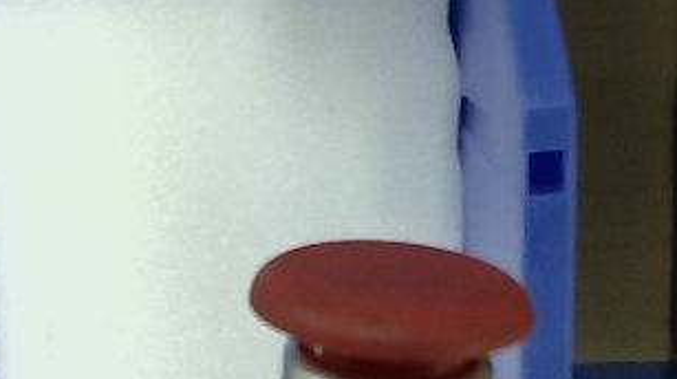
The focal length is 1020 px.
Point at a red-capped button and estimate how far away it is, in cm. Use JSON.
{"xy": [380, 311], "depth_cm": 13.9}
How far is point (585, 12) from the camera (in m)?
0.362
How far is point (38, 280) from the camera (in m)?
0.353
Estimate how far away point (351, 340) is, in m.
0.136
